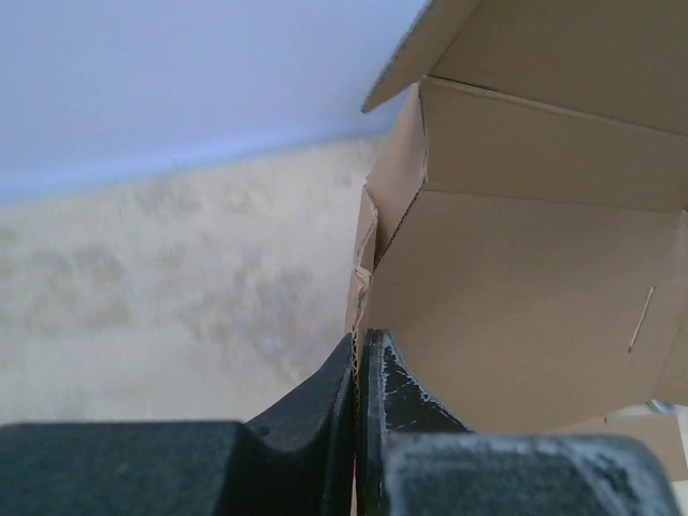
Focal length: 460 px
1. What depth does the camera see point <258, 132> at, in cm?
roughly 58.8 cm
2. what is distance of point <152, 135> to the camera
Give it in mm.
roughly 527 mm
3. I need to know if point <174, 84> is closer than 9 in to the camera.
nope
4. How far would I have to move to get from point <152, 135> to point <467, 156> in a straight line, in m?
roughly 0.412 m
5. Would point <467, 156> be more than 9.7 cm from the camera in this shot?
yep
